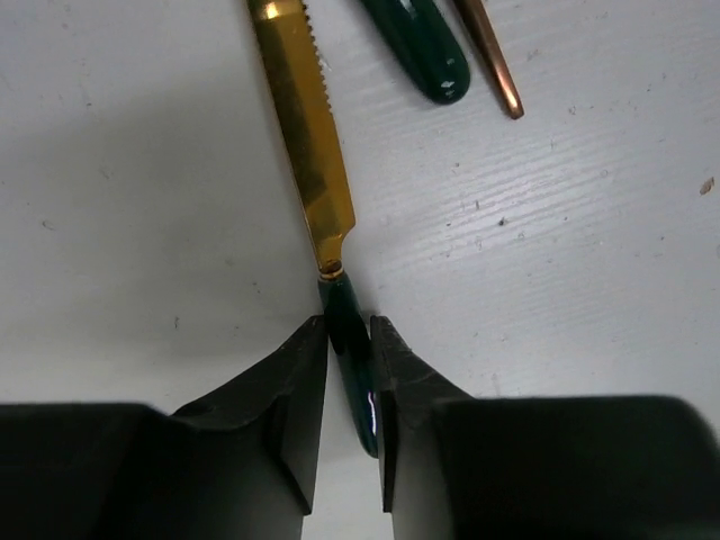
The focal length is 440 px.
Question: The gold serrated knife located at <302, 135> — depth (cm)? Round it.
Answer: It's about 12 cm away.

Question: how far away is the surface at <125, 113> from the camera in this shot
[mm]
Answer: The camera is 112 mm from the surface at <125, 113>.

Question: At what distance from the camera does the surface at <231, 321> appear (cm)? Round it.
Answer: I'd say 14 cm.

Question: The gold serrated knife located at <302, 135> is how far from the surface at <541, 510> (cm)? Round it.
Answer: 10 cm or so.

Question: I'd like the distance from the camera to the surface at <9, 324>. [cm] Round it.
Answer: I'd estimate 14 cm.

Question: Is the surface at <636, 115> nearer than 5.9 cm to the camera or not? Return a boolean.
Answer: False

